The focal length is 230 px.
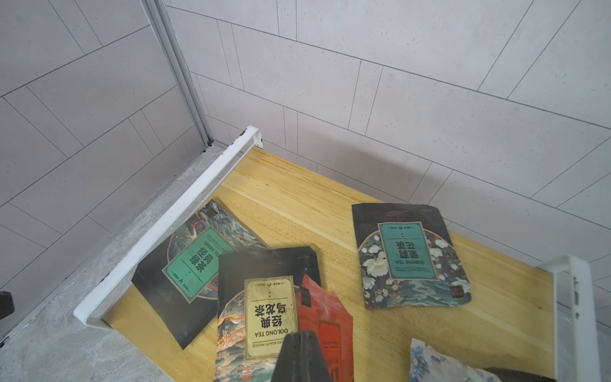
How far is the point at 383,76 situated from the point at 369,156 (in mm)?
161

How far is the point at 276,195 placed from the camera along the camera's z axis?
0.750ft

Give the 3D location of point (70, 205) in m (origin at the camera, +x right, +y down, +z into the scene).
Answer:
(-0.540, 0.031, 0.518)

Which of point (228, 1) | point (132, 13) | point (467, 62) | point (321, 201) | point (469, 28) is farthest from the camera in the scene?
point (132, 13)

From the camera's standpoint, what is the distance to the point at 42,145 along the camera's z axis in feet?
1.474

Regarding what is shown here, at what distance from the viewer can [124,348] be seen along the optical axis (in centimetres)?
43.4

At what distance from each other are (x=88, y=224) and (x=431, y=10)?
0.798 meters

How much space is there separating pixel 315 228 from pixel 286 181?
0.188 feet

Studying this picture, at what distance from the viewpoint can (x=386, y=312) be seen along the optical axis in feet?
0.554

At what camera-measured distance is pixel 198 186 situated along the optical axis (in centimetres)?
20.3

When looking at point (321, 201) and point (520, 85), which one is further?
point (520, 85)

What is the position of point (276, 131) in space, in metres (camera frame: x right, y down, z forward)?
(-0.078, -0.141, 0.615)

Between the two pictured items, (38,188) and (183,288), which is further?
(38,188)

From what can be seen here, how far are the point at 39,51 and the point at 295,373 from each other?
0.640 meters

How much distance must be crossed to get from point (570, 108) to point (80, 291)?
90.5cm

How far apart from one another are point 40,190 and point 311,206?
23.79 inches

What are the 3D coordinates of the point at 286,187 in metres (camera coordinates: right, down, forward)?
(-0.020, -0.002, 0.234)

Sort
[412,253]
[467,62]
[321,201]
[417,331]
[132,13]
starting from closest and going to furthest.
[417,331], [412,253], [321,201], [467,62], [132,13]

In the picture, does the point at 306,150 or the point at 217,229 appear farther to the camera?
the point at 306,150

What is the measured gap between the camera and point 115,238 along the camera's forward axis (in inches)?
22.46

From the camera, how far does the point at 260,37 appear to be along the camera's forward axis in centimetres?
46.1

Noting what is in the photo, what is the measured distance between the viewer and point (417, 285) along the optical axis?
0.566ft

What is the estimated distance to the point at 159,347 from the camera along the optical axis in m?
0.155
